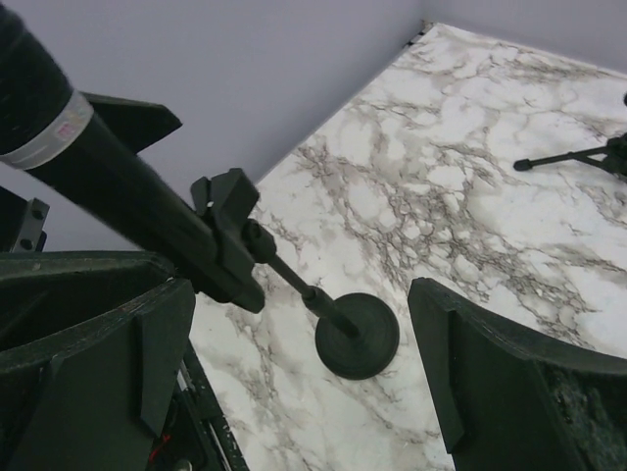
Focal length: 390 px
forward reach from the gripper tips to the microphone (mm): 32
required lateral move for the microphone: left
